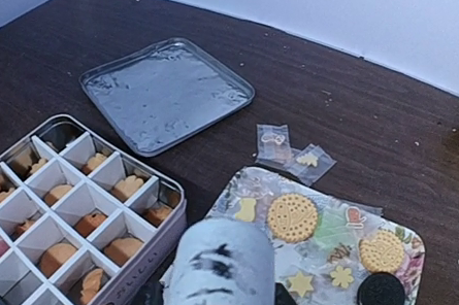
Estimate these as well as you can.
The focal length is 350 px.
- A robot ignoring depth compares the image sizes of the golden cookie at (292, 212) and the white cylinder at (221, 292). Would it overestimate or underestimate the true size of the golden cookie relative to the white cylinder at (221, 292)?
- Underestimate
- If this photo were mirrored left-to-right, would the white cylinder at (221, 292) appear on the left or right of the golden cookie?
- Right
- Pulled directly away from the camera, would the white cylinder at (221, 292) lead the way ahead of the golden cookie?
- No
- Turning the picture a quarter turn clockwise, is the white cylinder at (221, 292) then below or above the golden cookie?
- Above
